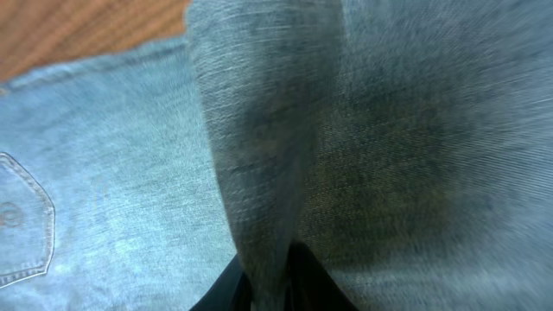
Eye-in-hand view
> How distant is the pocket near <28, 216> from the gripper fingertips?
approximately 247 millimetres
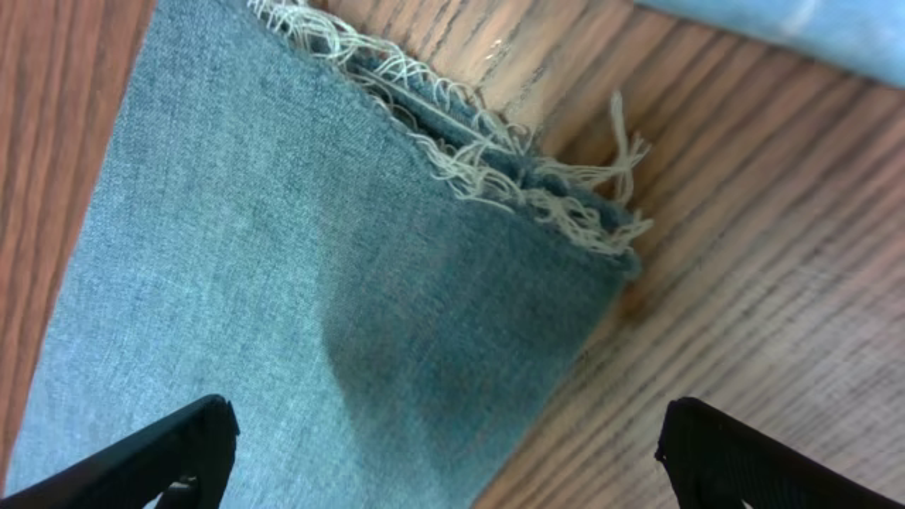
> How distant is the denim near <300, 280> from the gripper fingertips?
approximately 66 millimetres
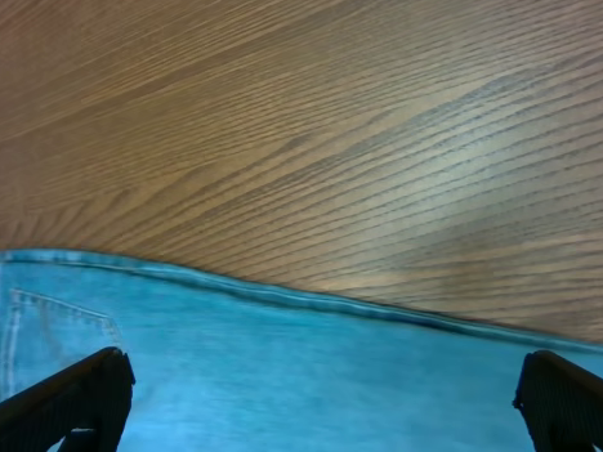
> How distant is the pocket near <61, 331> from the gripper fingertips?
approximately 402 millimetres
